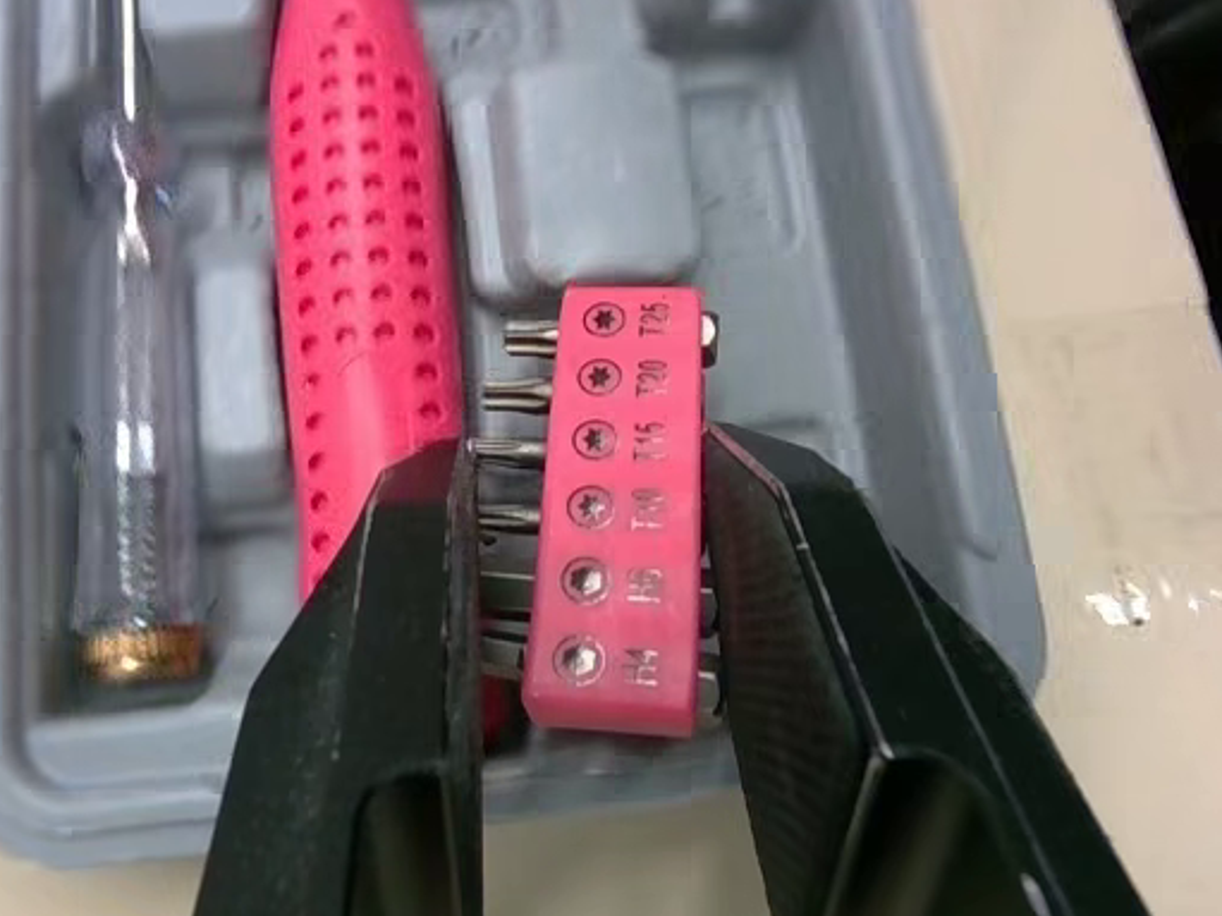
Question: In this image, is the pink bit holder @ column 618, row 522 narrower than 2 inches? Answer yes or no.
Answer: Yes

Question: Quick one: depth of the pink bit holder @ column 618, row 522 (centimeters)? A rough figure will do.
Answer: 9

